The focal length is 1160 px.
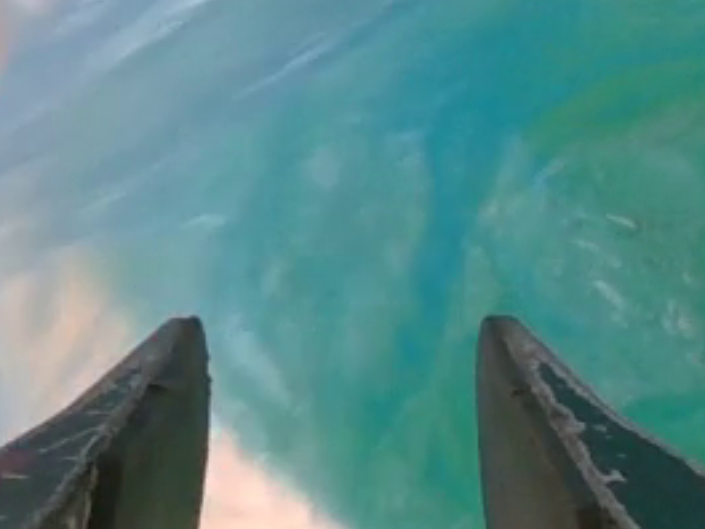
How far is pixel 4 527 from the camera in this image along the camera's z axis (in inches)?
3.24

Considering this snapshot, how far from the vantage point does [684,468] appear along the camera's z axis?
0.094m

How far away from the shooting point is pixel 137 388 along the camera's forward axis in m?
0.115

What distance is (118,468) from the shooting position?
9.8cm

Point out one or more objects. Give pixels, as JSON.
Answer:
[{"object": "blue bag", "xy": [524, 65]}]

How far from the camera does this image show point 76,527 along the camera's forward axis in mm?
87
